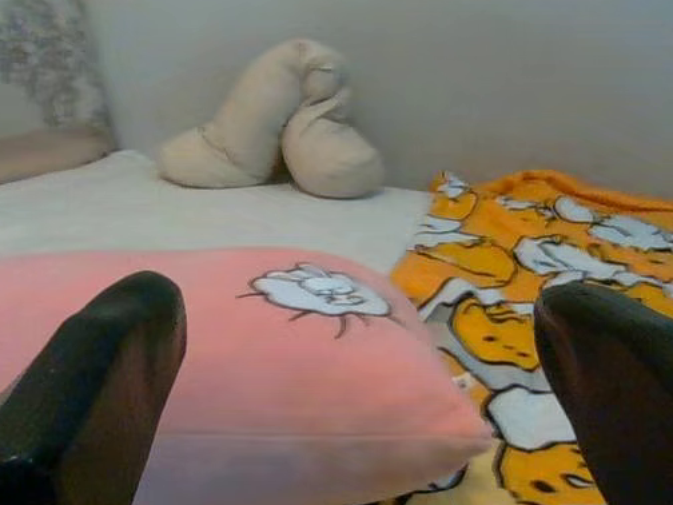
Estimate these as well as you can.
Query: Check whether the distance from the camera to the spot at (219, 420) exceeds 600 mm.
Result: No.
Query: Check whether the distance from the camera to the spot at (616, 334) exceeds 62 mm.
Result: Yes.
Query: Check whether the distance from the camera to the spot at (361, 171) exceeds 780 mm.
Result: Yes.
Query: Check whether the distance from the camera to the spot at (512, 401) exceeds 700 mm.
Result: No.
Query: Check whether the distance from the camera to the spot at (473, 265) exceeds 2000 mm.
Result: No.
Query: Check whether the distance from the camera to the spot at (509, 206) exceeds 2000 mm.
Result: No.
